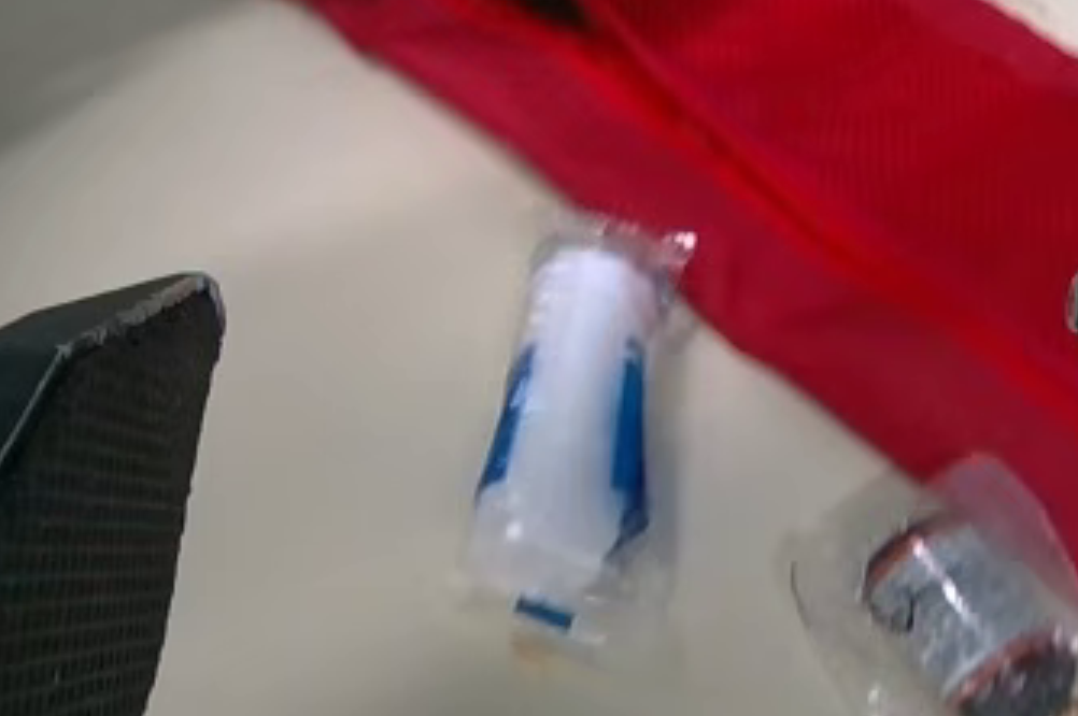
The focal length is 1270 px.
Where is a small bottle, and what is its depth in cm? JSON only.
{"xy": [963, 607], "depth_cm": 27.1}
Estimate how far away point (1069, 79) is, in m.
0.398
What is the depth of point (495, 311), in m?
0.339
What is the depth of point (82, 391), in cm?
7.5
